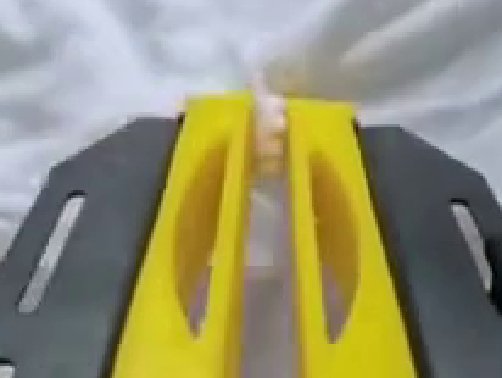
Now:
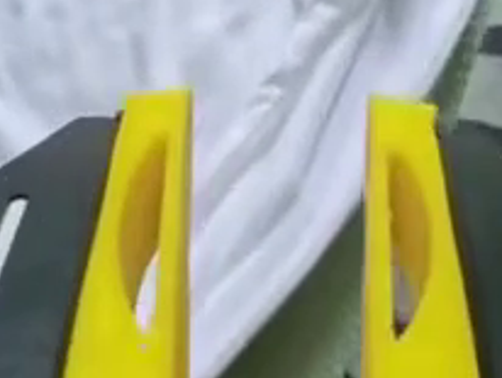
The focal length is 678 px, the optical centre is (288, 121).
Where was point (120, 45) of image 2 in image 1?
out of view
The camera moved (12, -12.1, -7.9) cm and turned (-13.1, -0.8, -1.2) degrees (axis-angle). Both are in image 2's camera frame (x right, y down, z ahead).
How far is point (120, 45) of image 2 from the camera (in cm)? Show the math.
In image 1: out of view, so can't triangulate
Depth by eye ~ 33.8 cm
